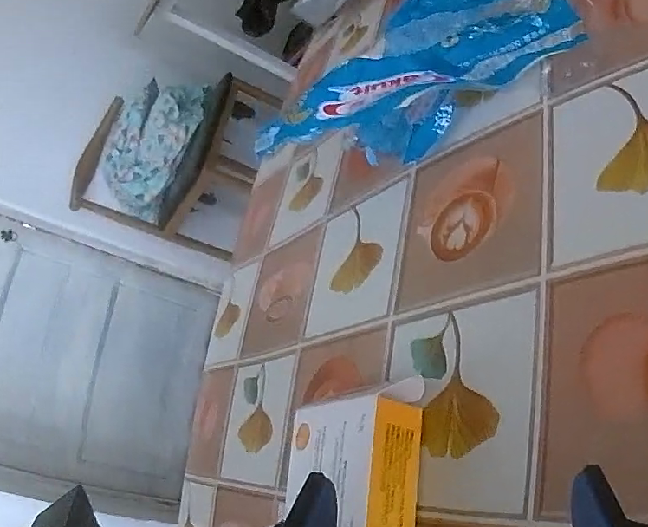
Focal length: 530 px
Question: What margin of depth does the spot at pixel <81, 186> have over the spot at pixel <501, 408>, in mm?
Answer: 1270mm

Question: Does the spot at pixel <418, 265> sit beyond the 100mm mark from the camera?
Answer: yes

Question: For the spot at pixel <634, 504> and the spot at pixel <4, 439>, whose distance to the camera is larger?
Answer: the spot at pixel <4, 439>

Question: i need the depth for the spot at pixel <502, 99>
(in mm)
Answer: 269mm

